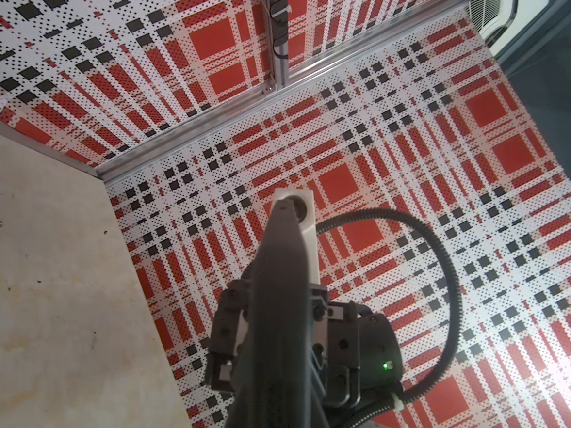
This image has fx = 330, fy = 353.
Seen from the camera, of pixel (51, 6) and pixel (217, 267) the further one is pixel (217, 267).
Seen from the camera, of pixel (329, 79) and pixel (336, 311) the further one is pixel (329, 79).
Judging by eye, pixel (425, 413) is 0.680 m from the camera.
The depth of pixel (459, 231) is 0.725 m.
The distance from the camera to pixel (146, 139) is 0.735 m.
